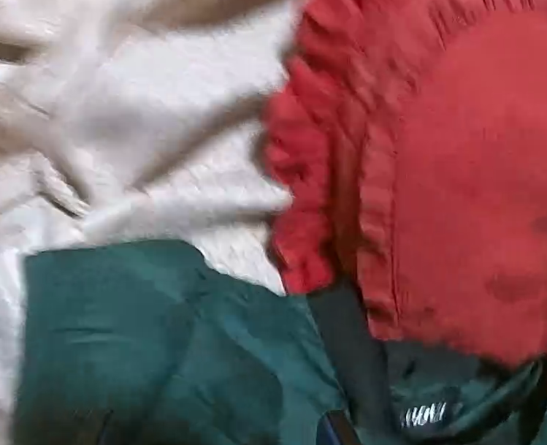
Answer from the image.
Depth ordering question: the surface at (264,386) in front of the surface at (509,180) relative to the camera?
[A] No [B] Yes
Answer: B
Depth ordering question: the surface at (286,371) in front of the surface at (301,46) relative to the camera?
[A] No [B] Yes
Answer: B
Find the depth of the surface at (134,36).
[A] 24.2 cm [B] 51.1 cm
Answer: A
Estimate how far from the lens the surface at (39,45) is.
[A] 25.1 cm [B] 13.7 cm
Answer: A
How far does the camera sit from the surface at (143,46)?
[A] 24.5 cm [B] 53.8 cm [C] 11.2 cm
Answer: A
